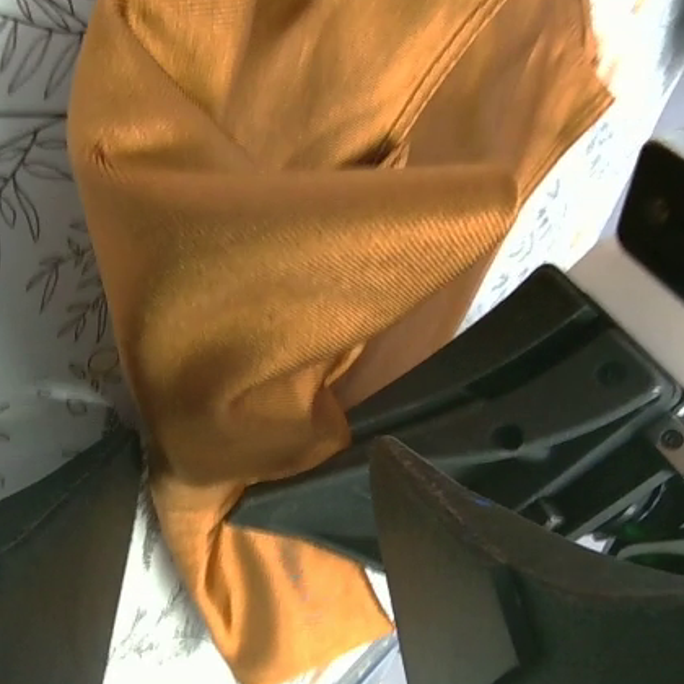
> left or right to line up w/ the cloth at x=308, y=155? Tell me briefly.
Right, as far as I can tell.
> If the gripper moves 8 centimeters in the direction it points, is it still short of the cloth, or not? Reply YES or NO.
NO
